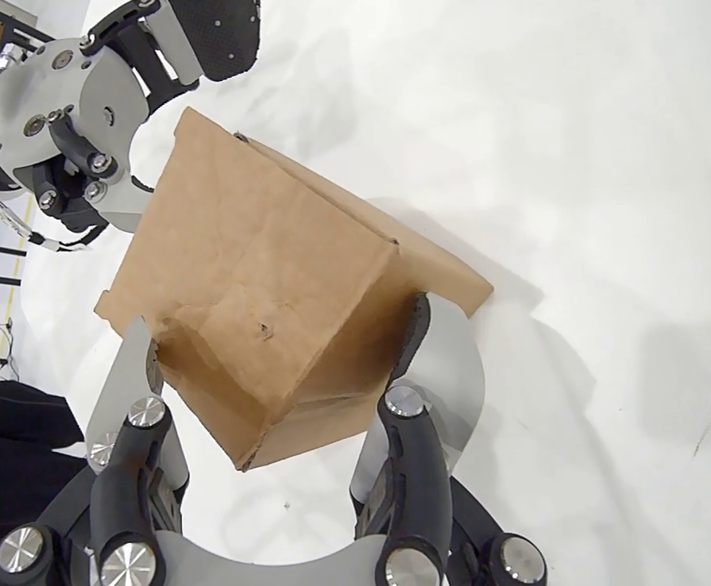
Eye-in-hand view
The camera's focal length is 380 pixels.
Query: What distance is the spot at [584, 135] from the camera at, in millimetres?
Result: 145 millimetres
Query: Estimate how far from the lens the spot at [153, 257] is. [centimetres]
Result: 11.7 centimetres
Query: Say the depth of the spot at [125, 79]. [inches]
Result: 6.7 inches
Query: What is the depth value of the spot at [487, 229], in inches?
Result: 6.3 inches
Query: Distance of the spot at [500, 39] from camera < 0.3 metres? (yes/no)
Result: yes
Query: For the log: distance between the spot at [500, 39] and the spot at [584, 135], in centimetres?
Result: 5.6 centimetres
